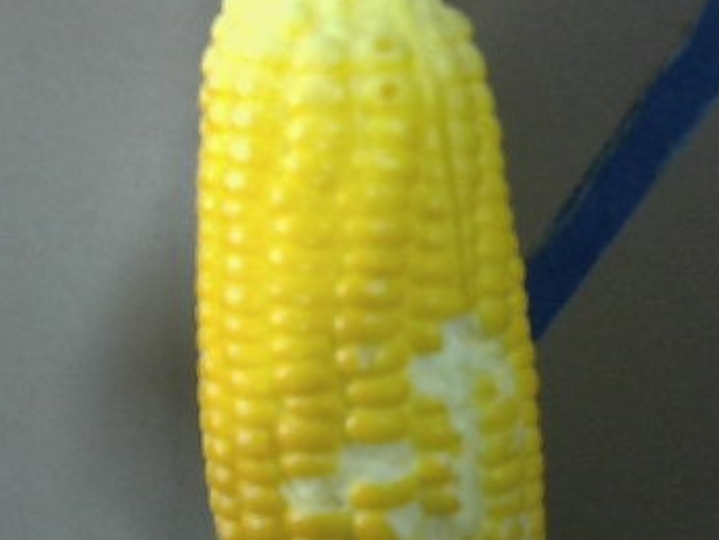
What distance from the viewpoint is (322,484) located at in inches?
4.46

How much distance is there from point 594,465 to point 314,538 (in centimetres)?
7.1

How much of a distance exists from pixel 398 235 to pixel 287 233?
0.042 ft

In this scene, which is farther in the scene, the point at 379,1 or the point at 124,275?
the point at 124,275

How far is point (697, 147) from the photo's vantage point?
155 mm

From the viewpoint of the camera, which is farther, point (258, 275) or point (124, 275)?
point (124, 275)

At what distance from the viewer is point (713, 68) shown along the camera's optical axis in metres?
0.152

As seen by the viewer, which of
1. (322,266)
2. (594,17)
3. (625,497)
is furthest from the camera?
(625,497)

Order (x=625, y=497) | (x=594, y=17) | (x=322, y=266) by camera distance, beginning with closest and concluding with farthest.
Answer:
1. (x=322, y=266)
2. (x=594, y=17)
3. (x=625, y=497)

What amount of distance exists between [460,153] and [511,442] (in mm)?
35

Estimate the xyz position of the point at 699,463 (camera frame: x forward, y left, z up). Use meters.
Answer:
(0.169, -0.058, -0.033)

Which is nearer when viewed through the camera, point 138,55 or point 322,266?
point 322,266

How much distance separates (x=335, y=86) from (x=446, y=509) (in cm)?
5.1

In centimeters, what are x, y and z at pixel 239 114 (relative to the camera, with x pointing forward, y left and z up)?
(11.2, 1.4, 1.8)

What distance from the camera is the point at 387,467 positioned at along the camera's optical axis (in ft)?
0.370

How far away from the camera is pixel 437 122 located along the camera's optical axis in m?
0.112

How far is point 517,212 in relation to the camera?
0.158 m

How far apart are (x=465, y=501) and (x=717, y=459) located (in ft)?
0.235

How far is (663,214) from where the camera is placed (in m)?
0.158

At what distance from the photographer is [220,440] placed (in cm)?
11.8

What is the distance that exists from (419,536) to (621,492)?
0.068 meters

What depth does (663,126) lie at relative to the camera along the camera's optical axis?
0.154 metres

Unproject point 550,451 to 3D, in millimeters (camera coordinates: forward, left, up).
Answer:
(168, -33, -31)
